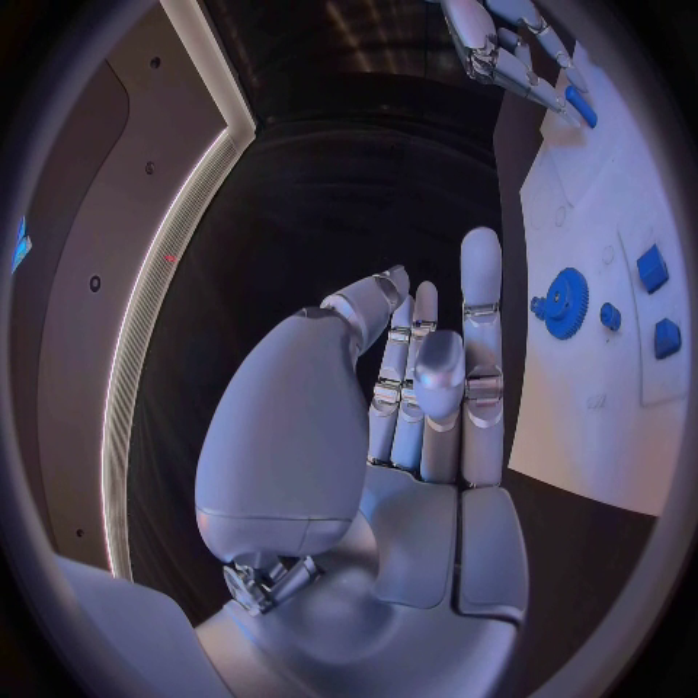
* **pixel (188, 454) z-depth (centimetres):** 70.8
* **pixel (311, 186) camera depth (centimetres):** 82.8
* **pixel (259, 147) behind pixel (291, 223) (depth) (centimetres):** 33.7
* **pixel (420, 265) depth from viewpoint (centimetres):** 60.4
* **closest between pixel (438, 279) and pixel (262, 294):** pixel (438, 279)
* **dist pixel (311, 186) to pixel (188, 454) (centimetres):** 119.2
